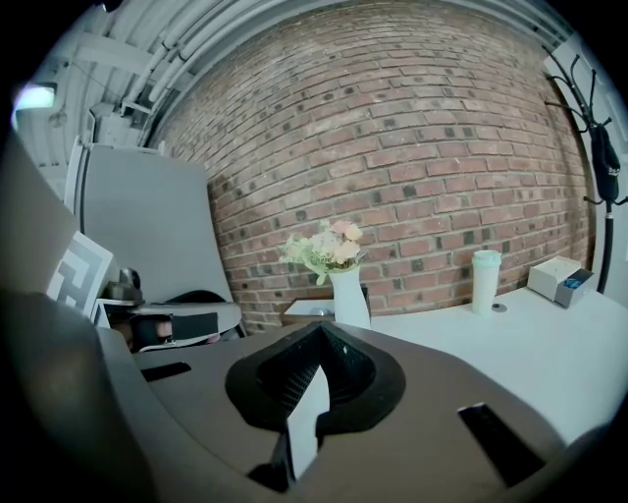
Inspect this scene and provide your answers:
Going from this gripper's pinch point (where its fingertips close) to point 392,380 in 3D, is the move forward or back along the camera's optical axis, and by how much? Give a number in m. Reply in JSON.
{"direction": "back", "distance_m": 0.064}

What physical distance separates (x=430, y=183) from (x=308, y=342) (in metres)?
0.53

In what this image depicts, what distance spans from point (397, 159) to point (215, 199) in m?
0.81

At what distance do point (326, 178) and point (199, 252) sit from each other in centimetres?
56.3

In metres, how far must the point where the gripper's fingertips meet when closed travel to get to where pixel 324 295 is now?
0.46

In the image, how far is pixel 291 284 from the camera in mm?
586

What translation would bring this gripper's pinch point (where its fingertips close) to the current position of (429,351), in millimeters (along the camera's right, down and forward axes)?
(65, 0, -48)

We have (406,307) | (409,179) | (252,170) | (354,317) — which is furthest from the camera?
(252,170)

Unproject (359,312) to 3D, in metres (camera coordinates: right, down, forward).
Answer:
(0.103, 0.160, 0.355)

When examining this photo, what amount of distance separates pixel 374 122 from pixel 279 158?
1.188 ft

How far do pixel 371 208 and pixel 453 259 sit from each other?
32.7cm

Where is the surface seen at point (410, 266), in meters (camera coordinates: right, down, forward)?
(0.299, 0.053, 0.439)

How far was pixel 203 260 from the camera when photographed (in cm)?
51.2

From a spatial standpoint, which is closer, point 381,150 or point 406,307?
point 381,150

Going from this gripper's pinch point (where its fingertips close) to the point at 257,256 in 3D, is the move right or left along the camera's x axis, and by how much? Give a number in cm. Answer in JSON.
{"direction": "left", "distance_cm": 26.0}

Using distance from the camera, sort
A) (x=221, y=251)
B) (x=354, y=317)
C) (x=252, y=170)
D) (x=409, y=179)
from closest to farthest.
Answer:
(x=354, y=317) → (x=409, y=179) → (x=252, y=170) → (x=221, y=251)

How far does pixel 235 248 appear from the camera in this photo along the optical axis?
25.43 inches

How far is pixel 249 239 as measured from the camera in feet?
2.00

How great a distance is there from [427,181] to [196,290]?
0.87 metres

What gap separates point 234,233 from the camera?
63.1 centimetres

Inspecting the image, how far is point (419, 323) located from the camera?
1.282ft

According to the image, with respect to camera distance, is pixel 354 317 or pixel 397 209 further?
pixel 397 209

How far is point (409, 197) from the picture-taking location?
403 mm

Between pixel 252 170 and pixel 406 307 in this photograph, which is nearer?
pixel 406 307

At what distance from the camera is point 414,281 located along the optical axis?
44.2cm

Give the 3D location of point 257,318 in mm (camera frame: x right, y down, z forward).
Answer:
(-319, 353, 693)

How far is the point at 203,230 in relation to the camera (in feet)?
1.73
